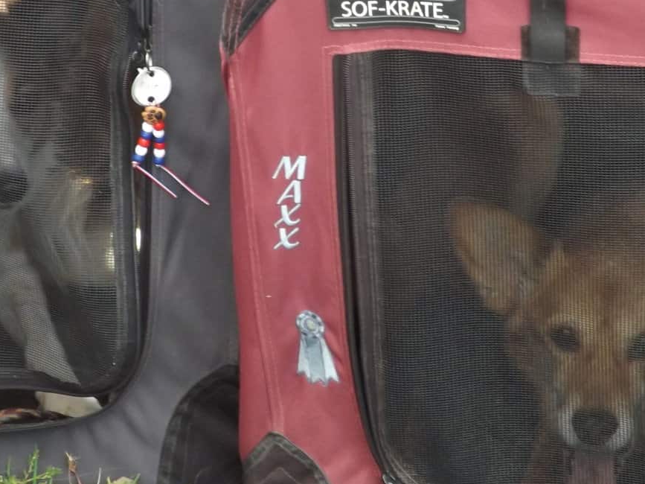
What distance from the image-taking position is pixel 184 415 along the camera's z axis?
1.55 m

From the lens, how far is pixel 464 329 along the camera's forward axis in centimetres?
135

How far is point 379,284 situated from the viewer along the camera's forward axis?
1.33m

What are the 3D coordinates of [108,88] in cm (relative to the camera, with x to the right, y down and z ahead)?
(-27, -20, 141)

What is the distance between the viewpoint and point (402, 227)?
1315 mm

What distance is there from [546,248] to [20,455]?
2.65ft

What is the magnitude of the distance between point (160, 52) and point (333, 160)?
28 centimetres

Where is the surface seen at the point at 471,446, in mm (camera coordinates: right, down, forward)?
(184, 253, 1385)

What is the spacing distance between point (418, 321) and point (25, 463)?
2.08 feet

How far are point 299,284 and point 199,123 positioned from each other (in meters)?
0.26

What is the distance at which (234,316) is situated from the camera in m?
1.53

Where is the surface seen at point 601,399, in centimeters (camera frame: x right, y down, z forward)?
(33, 19, 133)

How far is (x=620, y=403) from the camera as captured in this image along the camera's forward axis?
1327mm

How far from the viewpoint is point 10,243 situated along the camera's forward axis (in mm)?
1464

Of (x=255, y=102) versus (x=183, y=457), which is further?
(x=183, y=457)

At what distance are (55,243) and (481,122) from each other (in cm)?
59

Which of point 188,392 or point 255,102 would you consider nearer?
point 255,102

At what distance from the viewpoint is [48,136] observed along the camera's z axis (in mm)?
1421

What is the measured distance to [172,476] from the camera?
157 cm
